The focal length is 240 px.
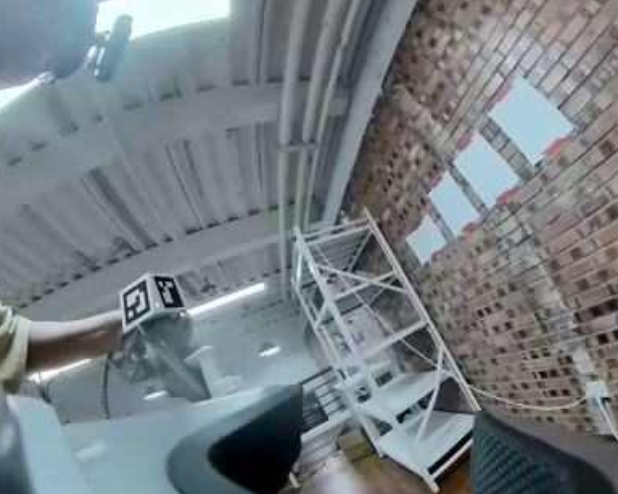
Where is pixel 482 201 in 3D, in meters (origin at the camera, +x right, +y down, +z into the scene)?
(0.768, -0.229, 0.919)

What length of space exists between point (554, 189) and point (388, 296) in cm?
159.9

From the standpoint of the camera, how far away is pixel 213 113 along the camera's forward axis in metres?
1.525

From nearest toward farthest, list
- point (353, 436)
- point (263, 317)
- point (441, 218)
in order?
point (441, 218)
point (353, 436)
point (263, 317)

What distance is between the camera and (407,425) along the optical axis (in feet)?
5.705

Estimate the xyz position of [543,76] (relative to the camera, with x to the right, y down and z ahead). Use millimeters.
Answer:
(748, -645, 509)

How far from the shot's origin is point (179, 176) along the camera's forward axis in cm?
218.7

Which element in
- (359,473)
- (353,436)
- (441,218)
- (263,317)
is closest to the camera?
(441,218)

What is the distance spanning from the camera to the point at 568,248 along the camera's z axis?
1.857 ft

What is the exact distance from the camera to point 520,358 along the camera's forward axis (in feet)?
2.757

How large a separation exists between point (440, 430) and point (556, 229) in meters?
1.643

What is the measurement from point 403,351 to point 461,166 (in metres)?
1.765

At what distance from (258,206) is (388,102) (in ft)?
6.544

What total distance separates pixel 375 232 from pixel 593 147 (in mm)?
1459

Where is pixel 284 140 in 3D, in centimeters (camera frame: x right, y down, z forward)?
(-20.4, -77.6, 179.1)

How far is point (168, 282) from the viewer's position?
1.218 ft

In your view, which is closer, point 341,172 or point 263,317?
point 341,172

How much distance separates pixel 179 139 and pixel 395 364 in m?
2.712

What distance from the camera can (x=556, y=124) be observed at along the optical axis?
0.521 metres

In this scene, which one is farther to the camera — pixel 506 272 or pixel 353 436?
pixel 353 436

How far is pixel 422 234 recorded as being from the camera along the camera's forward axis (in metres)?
1.379

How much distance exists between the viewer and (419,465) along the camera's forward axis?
1.010 metres

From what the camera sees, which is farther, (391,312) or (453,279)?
(391,312)
